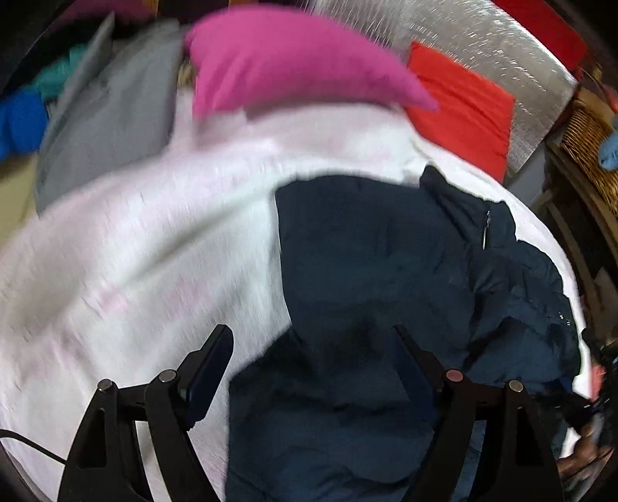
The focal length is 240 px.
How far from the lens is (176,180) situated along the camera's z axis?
23.4 cm

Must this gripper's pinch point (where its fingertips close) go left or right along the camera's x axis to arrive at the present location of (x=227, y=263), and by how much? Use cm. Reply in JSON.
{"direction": "left", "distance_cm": 6.5}

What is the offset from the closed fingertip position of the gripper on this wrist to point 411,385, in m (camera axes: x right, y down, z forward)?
(0.041, 0.012, -0.053)

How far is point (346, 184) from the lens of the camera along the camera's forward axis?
0.739 ft

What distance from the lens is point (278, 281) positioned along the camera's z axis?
0.184 m

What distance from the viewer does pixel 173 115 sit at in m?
0.290

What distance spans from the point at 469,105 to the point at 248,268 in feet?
2.441

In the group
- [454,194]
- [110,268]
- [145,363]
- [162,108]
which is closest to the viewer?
[145,363]

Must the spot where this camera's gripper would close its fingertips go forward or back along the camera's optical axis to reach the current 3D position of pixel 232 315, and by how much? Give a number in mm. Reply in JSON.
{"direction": "forward", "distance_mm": 32}

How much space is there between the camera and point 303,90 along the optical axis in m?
0.256

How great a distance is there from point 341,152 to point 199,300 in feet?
0.943

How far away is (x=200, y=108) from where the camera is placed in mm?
194

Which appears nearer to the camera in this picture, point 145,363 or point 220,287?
point 145,363

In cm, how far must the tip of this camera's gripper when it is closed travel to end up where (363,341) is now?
4.6

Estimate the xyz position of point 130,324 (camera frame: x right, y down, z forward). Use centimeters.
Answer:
(-13.4, 4.4, 13.7)

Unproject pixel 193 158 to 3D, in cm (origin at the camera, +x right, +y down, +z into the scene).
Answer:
(-15.6, -14.4, 27.0)

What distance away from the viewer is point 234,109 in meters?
0.234

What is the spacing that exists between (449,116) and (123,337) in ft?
2.491

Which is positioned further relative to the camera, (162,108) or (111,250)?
(162,108)

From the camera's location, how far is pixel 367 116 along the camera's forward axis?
0.321 meters

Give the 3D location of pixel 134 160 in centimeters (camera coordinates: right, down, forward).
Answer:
(-25.7, -15.4, 25.4)

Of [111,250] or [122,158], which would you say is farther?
[122,158]

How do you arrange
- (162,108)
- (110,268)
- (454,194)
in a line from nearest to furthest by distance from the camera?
1. (110,268)
2. (454,194)
3. (162,108)

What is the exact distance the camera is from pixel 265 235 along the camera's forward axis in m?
0.207

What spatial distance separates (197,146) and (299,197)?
217mm

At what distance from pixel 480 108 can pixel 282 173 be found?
0.670m

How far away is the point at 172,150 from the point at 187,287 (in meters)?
0.247
